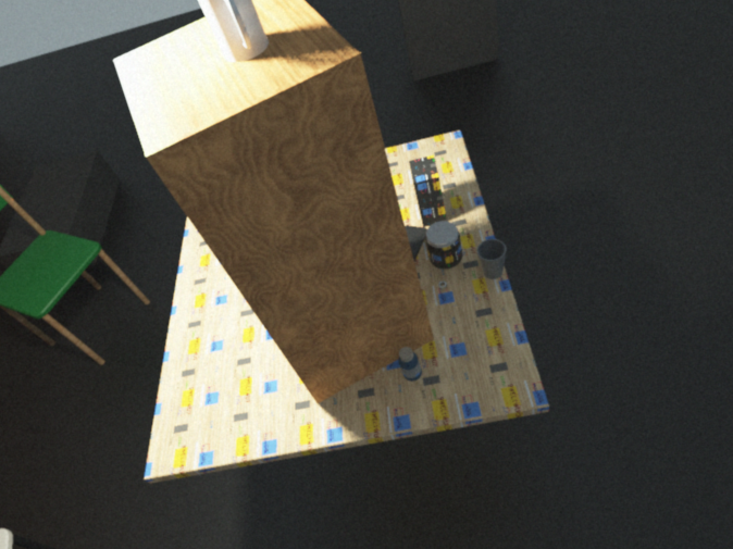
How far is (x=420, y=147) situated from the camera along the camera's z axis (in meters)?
1.748

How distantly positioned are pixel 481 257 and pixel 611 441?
1.102 m

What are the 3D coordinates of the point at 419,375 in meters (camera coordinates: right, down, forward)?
(0.119, 0.229, 1.244)

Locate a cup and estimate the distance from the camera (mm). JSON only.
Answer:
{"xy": [492, 252], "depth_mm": 1369}

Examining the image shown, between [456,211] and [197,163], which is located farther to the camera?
[456,211]

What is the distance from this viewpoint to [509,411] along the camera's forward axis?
3.789 ft

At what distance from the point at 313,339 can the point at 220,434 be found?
378mm

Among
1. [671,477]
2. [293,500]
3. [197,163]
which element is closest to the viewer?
[197,163]

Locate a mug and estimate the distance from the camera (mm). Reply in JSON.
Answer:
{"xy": [230, 10], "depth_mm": 727}

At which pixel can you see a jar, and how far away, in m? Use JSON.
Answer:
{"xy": [444, 245], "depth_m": 1.352}

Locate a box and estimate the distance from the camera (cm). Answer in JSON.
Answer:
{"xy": [427, 190], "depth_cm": 143.2}

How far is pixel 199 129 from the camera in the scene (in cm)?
72.1

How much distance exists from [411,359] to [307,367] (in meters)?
0.226

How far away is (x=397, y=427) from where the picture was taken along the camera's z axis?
119.0cm

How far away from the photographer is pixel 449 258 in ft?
4.550

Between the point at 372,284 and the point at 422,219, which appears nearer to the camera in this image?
the point at 372,284

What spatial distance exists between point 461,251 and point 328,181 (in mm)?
635

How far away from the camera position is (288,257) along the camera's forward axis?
93.2 centimetres

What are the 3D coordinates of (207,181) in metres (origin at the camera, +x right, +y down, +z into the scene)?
(-0.221, -0.130, 0.772)

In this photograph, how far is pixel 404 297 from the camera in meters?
1.145

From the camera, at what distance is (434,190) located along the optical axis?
4.705ft
